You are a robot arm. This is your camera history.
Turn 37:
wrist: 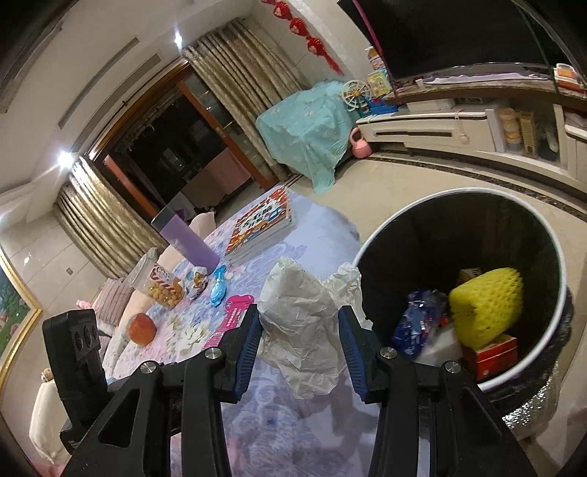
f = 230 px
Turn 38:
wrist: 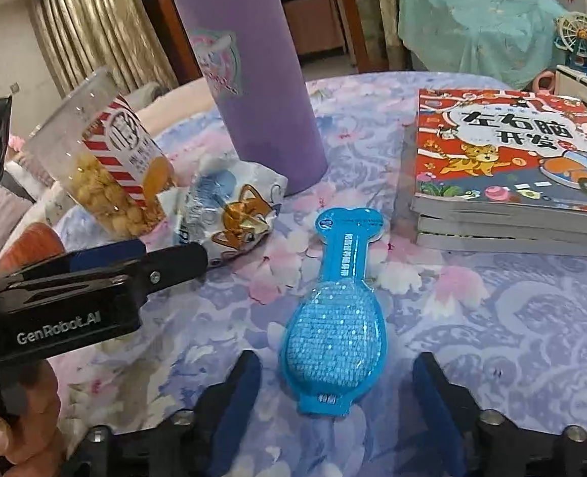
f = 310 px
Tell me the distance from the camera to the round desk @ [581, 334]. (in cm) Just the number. 8.5
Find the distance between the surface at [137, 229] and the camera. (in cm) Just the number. 26.0
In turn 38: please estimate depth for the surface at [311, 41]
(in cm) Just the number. 287.6
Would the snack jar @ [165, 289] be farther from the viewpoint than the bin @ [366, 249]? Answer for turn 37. yes
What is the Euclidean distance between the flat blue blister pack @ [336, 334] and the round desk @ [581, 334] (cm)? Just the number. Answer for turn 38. 11.1
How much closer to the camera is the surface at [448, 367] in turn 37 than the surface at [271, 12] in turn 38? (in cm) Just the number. 8.7
